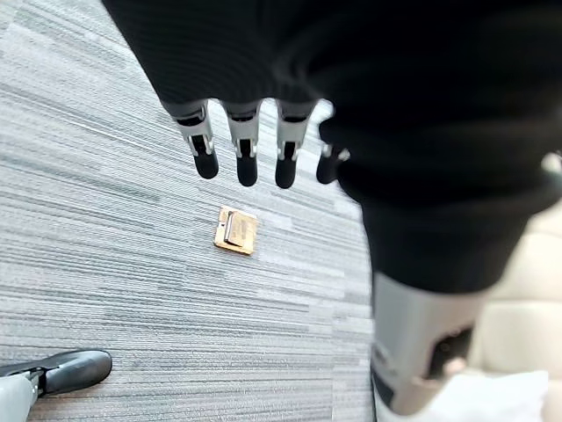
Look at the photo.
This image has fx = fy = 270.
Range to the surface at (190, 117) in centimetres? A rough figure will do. 13 cm.
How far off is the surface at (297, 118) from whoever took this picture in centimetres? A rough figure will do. 14 cm.
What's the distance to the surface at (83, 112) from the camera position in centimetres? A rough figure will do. 58 cm.
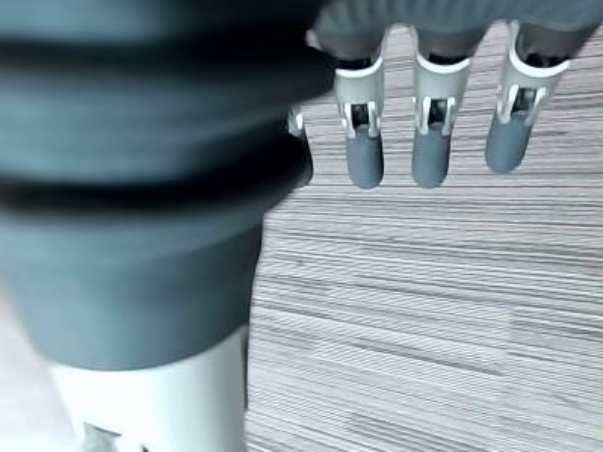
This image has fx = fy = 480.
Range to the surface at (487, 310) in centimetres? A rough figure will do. 66 cm.
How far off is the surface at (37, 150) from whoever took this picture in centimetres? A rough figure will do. 6 cm.
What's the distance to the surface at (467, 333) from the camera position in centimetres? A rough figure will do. 66 cm.
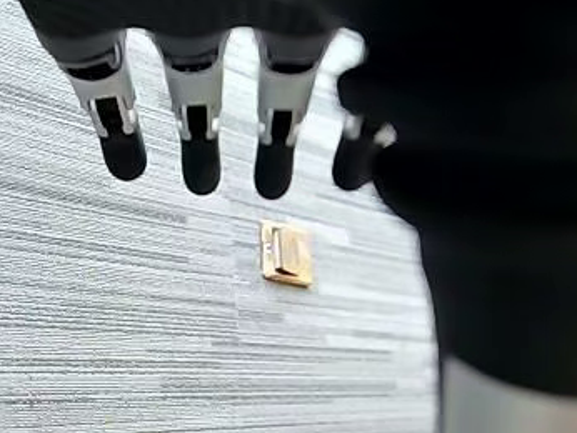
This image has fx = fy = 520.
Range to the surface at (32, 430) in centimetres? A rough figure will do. 59 cm.
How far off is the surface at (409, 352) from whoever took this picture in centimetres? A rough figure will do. 104 cm.
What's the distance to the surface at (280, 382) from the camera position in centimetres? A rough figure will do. 83 cm.
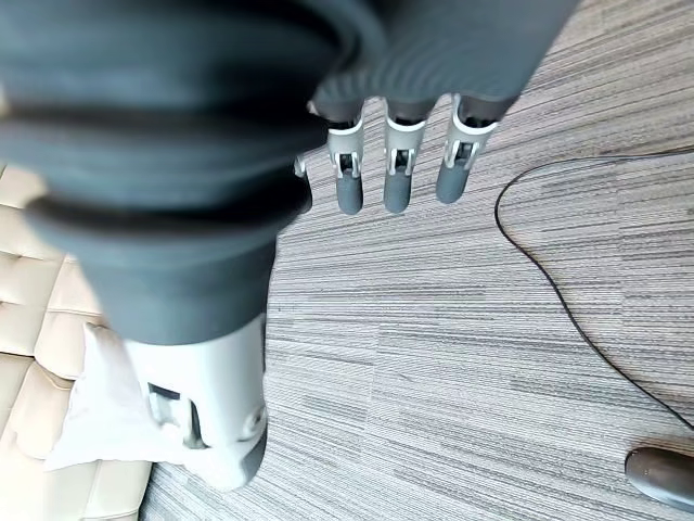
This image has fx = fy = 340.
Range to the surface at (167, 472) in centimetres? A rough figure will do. 118 cm.
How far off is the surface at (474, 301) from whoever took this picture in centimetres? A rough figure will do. 69 cm.
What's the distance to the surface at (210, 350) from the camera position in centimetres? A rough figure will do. 7 cm.
